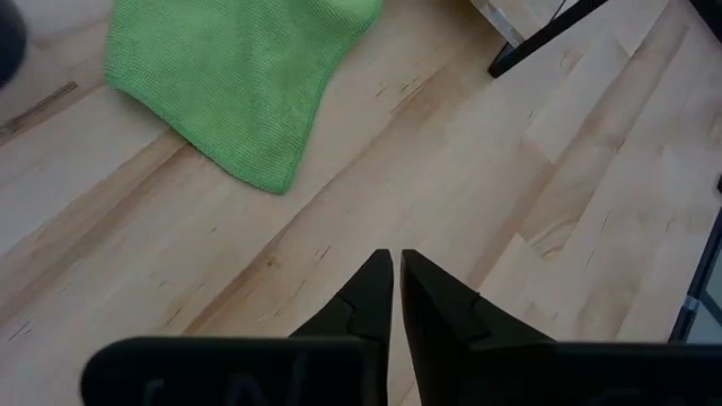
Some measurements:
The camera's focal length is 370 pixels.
1. Let me know the depth of the surface at x=55, y=303.
[1] 27.8cm [2] 19.8cm [3] 39.0cm
2
2. Let me know the depth of the surface at x=69, y=272.
[1] 6.9cm [2] 20.3cm [3] 11.9cm [4] 4.1cm
2
3. Let me know the depth of the surface at x=625, y=164.
[1] 38.6cm [2] 19.4cm [3] 9.7cm [4] 77.0cm
1
4. Let me know the depth of the surface at x=555, y=33.
[1] 43.6cm [2] 29.6cm
2
5. Let me know the depth of the surface at x=35, y=132.
[1] 44.6cm [2] 20.6cm [3] 96.7cm [4] 209.3cm
2
6. Let me know the depth of the surface at x=454, y=227.
[1] 29.9cm [2] 63.0cm [3] 279.7cm [4] 132.8cm
1
7. Is the surface at x=103, y=138 more distant from the camera than 10cm?
[1] Yes [2] No
1
